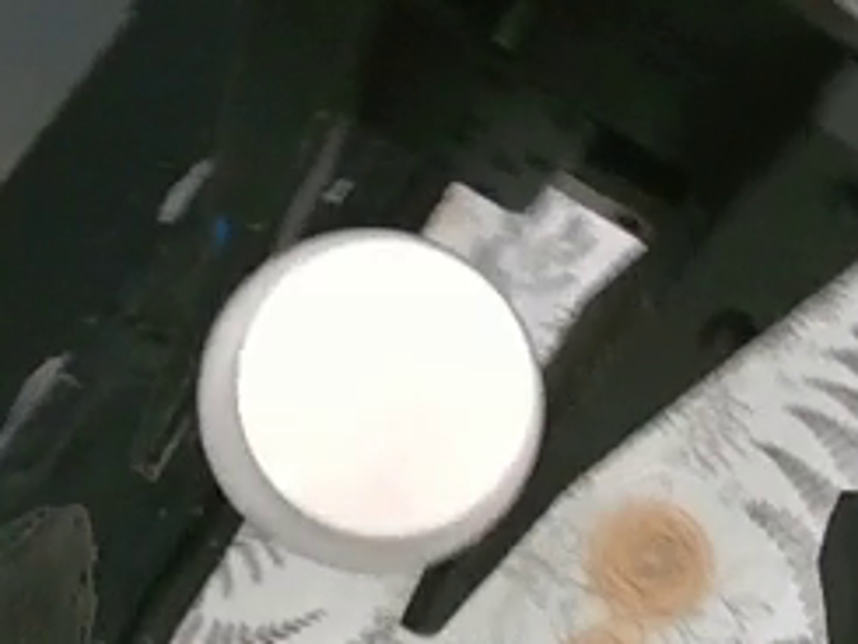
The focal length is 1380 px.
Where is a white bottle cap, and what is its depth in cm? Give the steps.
Pixel: (372, 393)
Endpoints: (201, 402), (541, 402)
Apparent span = 541 - 201 = 340 px
True span ≈ 4.4 cm
Distance = focal length × true span / apparent span = 1380 × 4.4 / 340 = 17.9 cm
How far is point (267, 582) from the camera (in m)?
0.41
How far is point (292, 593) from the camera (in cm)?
40.5
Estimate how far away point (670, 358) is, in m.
0.21
